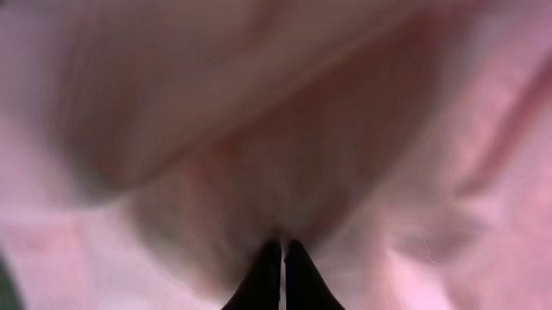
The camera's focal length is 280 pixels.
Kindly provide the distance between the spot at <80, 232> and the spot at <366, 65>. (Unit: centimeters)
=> about 9.8cm
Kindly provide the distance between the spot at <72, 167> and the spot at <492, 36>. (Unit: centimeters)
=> about 13.4cm
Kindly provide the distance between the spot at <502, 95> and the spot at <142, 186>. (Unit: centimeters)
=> about 12.0cm
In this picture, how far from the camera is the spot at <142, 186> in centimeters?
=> about 8.1cm
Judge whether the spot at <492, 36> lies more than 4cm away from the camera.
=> yes
